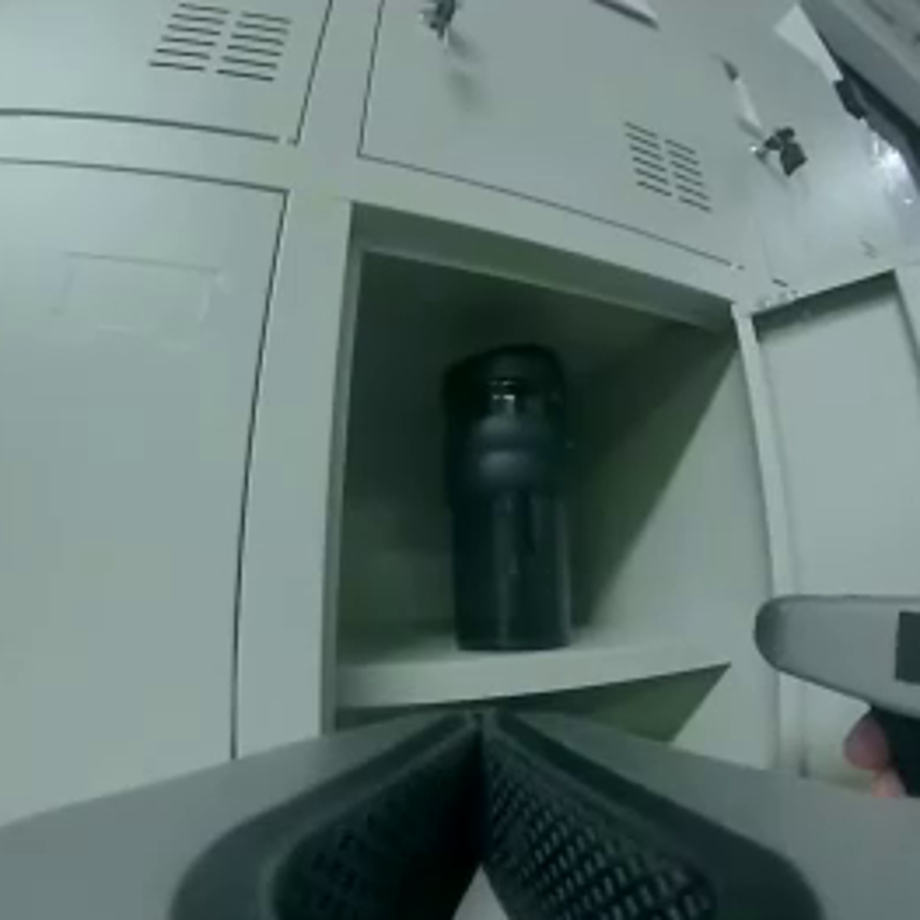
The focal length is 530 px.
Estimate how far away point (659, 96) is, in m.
0.367
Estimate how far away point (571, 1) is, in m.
0.365
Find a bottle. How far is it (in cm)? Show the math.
Location: (505, 494)
Opposite edges: (449, 498), (564, 496)
Size in the image = sqrt((564 - 449)**2 + (498 - 496)**2) = 115 px
Real size ~ 7.3 cm
Distance from the camera = focal length * real size / size in the image = 530 * 7.3 / 115 = 33.6 cm
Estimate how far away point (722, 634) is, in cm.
33.4
